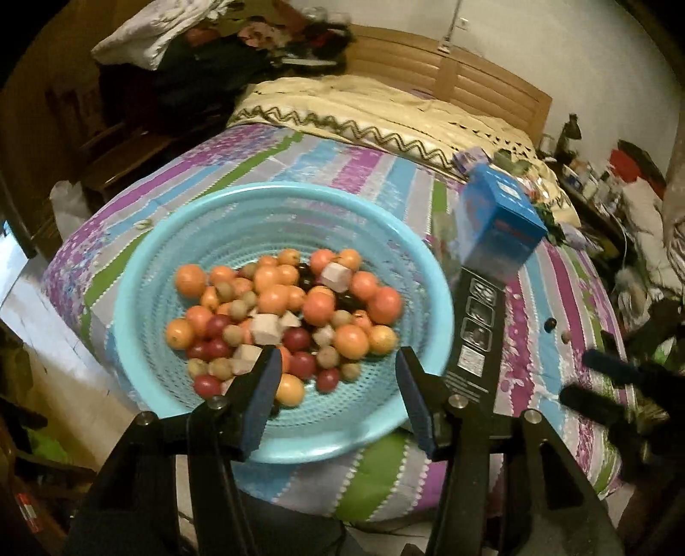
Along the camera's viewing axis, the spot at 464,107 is 127.7 cm out.
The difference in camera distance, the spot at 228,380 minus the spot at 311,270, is -13.7 cm.
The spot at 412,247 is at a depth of 30.9 cm.
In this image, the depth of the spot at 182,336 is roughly 23.6 cm.
